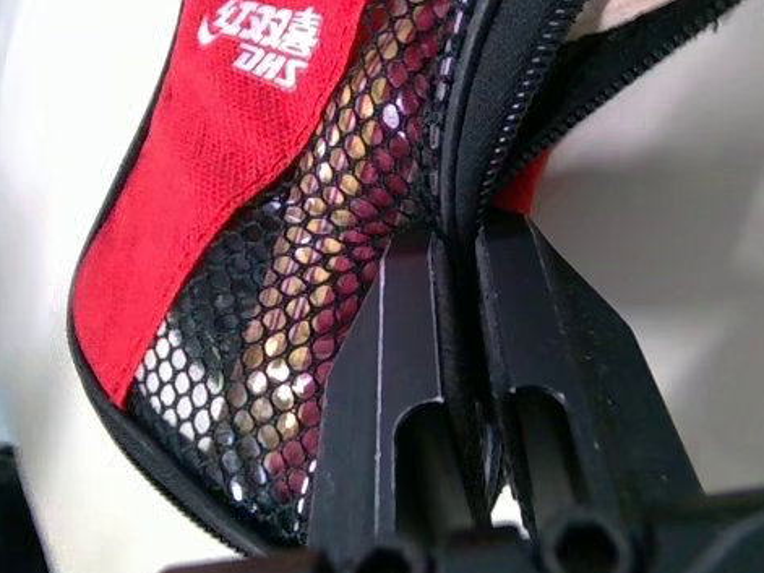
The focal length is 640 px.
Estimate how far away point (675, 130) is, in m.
0.092
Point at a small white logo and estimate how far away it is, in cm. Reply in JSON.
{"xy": [276, 38], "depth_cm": 11.8}
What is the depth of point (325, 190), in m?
0.105
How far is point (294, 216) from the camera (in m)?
0.109
